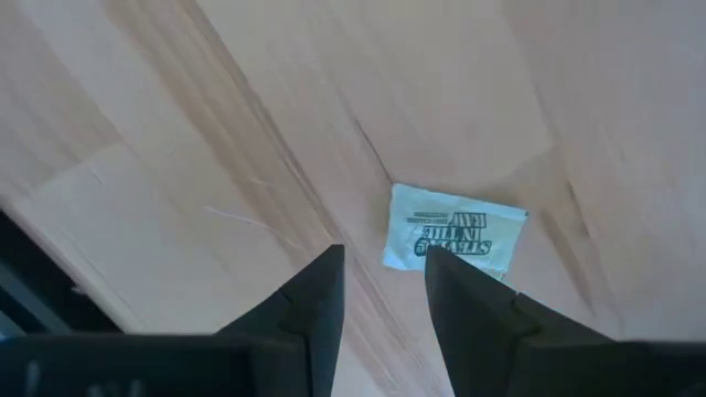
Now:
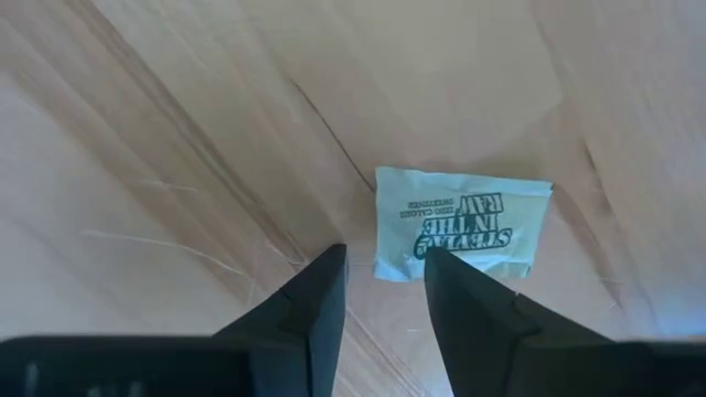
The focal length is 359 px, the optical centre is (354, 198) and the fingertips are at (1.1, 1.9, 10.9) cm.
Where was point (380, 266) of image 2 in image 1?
[388, 256]
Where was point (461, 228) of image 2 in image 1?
[452, 236]
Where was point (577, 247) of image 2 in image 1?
[558, 259]
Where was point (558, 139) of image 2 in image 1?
[543, 177]
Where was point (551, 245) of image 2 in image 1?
[528, 258]
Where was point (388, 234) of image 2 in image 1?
[396, 233]
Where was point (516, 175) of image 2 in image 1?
[500, 201]
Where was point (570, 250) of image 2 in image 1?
[552, 261]
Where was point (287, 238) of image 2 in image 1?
[336, 226]
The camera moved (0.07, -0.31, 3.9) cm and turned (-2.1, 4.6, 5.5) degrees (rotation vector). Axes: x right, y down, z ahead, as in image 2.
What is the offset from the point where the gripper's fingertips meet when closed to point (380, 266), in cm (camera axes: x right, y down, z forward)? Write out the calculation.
In image 1: (388, 256)
Lens distortion: small
Without the rotation = (388, 256) rotated by (2.1, -4.6, -5.5) degrees = (364, 240)
Parallax in y = 240 - 266 = -26 px
Pixels from centre = 240 - 198 = 42 px
Depth = (focal length · move down - pixels from centre · move ahead) / parallax = (359 · (-0.31) - 42 · 3.9) / (-26) = (-111.29 - 163.8) / (-26) = -275.09 / (-26) = 10.6 cm
Right of the camera = (x - centre x) · depth / focal length = (380 - 354) · 10.6 / 359 = 0.8 cm
Down from the camera = (y - centre y) · depth / focal length = (266 - 198) · 10.6 / 359 = 2.0 cm
Offset = (right, down, depth) - fingertips = (0.8, 2.0, 10.6) - (1.1, 1.9, 10.9) = (-0.3, 0.1, -0.3) cm
Would the fingertips close on that exact spot? yes
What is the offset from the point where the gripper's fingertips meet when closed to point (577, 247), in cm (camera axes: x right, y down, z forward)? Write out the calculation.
In image 1: (558, 259)
Lens distortion: small
Without the rotation = (558, 259) rotated by (2.1, -4.6, -5.5) degrees = (525, 226)
Parallax in x = 525 - 577 = -52 px
Pixels from centre = 525 - 354 = 171 px
Depth = (focal length · move right - pixels from centre · move ahead) / parallax = (359 · 0.07 - 171 · 3.9) / (-52) = (25.13 - 666.9) / (-52) = -641.77 / (-52) = 12.3 cm
Right of the camera = (x - centre x) · depth / focal length = (577 - 354) · 12.3 / 359 = 7.6 cm
Down from the camera = (y - centre y) · depth / focal length = (247 - 198) · 12.3 / 359 = 1.7 cm
Offset = (right, down, depth) - fingertips = (7.6, 1.7, 12.3) - (1.1, 1.9, 10.9) = (6.5, -0.2, 1.4) cm
Would the fingertips close on that exact spot? no
